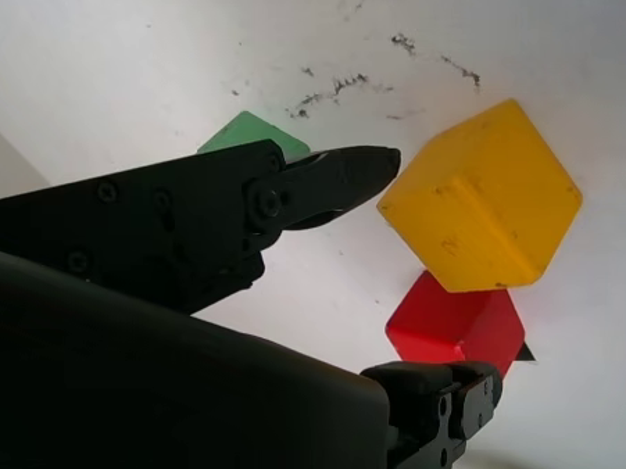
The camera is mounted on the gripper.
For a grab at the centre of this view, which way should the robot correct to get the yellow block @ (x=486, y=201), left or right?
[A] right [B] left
A
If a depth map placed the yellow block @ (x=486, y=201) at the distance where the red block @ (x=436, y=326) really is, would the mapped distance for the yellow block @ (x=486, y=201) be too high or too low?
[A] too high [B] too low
A
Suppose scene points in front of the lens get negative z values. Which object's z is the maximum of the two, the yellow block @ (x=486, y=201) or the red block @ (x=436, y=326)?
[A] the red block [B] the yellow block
B
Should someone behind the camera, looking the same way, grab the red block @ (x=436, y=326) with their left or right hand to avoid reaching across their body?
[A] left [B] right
B
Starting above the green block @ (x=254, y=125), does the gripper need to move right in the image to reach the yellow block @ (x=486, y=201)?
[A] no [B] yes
B
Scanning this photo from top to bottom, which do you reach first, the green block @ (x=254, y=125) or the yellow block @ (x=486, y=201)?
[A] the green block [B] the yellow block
A
